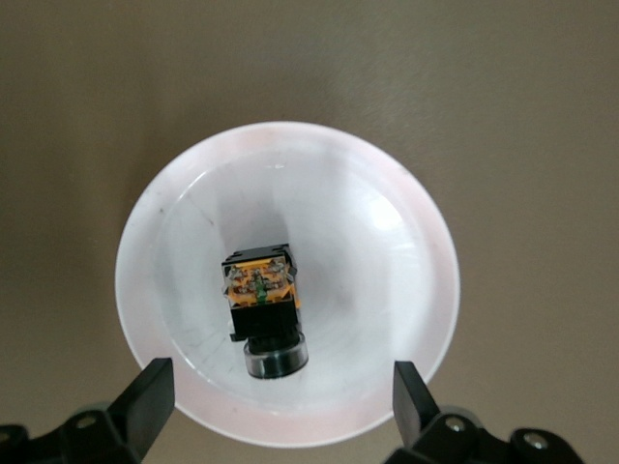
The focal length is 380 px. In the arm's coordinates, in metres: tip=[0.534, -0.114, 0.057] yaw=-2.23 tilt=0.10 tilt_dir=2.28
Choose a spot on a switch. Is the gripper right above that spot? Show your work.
Switch: pixel (262, 301)
Going straight down, the gripper lands at: (291, 334)
Gap right in the picture ≈ -0.015 m
Gap up in the picture ≈ 0.018 m
Picture right, in the arm's axes = (cos(yaw), sin(yaw)) = (cos(-2.23), sin(-2.23)) = (-0.612, -0.790)
Picture up, in the arm's axes = (-sin(yaw), cos(yaw)) = (0.790, -0.612)
Move = gap right × picture right + gap up × picture up = -0.015 × (-0.612, -0.790) + 0.018 × (0.790, -0.612) = (0.023, 0.001) m
Goal = tip + move = (0.534, -0.114) + (0.023, 0.001) = (0.557, -0.113) m
Distance to move = √(0.023² + 0.001²) = 0.023 m
Lined up (within 0.02 m)? 0.023 ≥ 0.02, so no
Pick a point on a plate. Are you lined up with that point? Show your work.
Plate: pixel (387, 242)
Going straight down, the gripper lands at: (291, 334)
Gap right in the picture ≈ 0.053 m
Gap up in the picture ≈ 0.043 m
Picture right, in the arm's axes = (cos(yaw), sin(yaw)) = (cos(-2.23), sin(-2.23)) = (-0.612, -0.790)
Picture up, in the arm's axes = (-sin(yaw), cos(yaw)) = (0.790, -0.612)
Move = gap right × picture right + gap up × picture up = 0.053 × (-0.612, -0.790) + 0.043 × (0.790, -0.612) = (0.002, -0.068) m
Goal = tip + move = (0.534, -0.114) + (0.002, -0.068) = (0.536, -0.182) m
Distance to move = √(0.002² + (-0.068)²) = 0.068 m
Lined up (within 0.02 m)? 0.068 ≥ 0.02, so no
